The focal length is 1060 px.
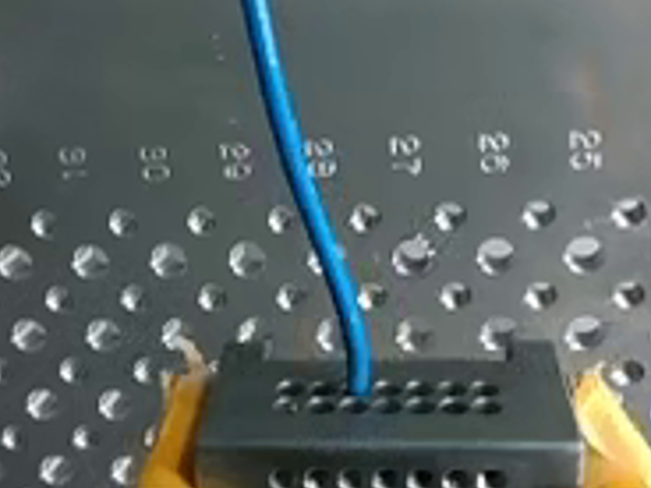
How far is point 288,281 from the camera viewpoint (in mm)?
258

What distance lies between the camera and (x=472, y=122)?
23.6 centimetres

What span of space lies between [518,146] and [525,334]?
0.046 m

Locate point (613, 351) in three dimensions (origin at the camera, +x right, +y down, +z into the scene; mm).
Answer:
(68, 25, 248)

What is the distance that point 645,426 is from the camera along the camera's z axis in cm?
25.3

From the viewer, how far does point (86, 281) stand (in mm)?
268

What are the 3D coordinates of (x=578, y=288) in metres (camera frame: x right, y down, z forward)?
(0.059, 0.010, 0.245)

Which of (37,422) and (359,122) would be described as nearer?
(359,122)

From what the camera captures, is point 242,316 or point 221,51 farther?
point 242,316

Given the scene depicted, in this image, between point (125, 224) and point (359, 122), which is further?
point (125, 224)

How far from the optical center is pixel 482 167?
0.785ft

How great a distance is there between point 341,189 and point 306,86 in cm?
2.5

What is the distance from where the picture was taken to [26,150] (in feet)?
0.848

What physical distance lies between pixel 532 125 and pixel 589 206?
0.023 meters

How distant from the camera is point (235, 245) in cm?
25.7

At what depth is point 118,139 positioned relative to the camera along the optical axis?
25.3 centimetres

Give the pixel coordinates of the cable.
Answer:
[270,90]

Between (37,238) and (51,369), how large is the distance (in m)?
0.036
